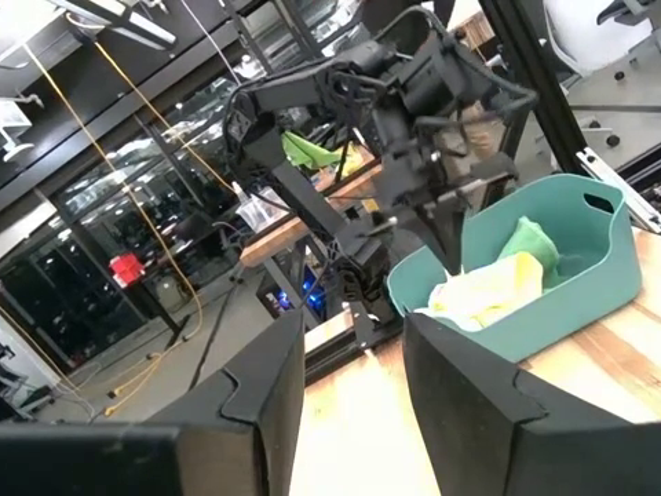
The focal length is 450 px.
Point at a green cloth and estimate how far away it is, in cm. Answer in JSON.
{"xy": [534, 240], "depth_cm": 57.3}
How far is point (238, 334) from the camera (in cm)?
381.5
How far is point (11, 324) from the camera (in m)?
4.662
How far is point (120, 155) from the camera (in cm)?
448.9
